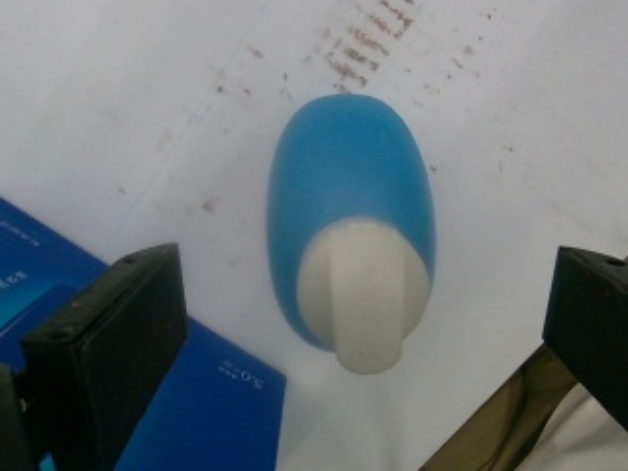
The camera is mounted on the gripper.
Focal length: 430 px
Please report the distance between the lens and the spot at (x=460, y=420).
The depth is 13.4 inches.
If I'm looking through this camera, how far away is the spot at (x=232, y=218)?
Estimated at 11.6 inches.
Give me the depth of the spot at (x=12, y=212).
I'd say 11.1 inches.
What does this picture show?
A blue pump bottle with a white top stands on a marked white surface between two black gripper jaws.
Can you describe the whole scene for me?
A blue bottle with a white pump top is seen from above on a white surface with brownish marks and specks. Black gripper jaws come in from the left and right edges. A blue printed item lies at the lower left, and something brown and off-white is at the lower right.
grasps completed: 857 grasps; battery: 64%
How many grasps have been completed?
857 grasps have been completed.
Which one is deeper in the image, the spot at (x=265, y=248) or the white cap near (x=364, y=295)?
It would be the spot at (x=265, y=248).
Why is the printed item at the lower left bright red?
It's blue, not red.
